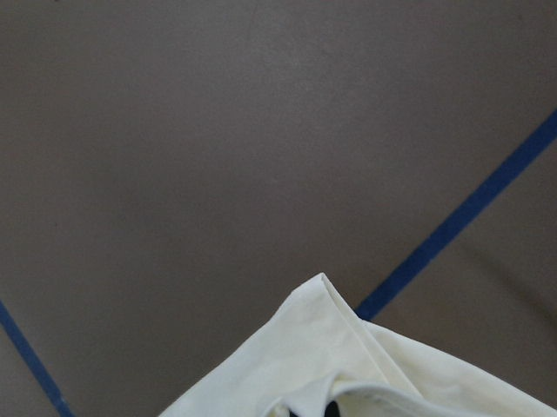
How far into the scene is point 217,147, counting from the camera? 0.261 m.
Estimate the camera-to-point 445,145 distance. 0.223 m.
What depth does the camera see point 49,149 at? 0.298 m.
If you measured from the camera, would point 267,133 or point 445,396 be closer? Point 445,396.
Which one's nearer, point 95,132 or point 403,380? Point 403,380.
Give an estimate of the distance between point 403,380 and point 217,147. 0.173 m.
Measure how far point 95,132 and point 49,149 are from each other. 0.041 m.
